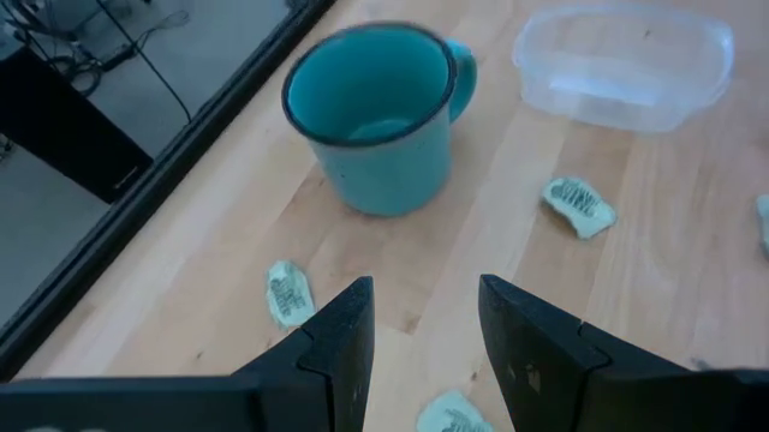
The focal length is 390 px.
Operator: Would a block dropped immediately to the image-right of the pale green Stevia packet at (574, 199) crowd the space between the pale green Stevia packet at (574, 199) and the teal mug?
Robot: no
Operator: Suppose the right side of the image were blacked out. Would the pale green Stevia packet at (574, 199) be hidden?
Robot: yes
